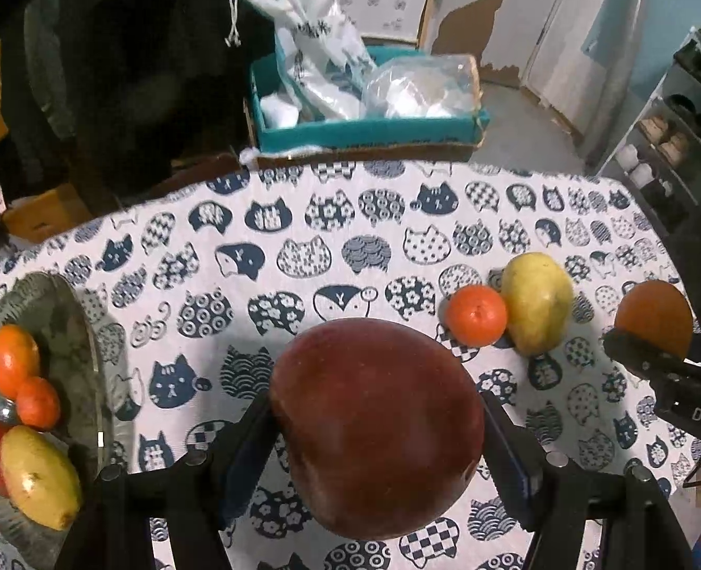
Does the spot at pixel (493, 426) or the spot at pixel (261, 357) sit farther from the camera? spot at pixel (261, 357)
The spot at pixel (332, 474) or the spot at pixel (541, 319): which one is nearer the camera? spot at pixel (332, 474)
The spot at pixel (297, 470) — depth, in inches? Number only. 2.9
Which is the far one, the spot at pixel (586, 305) or the spot at pixel (375, 517)? spot at pixel (586, 305)
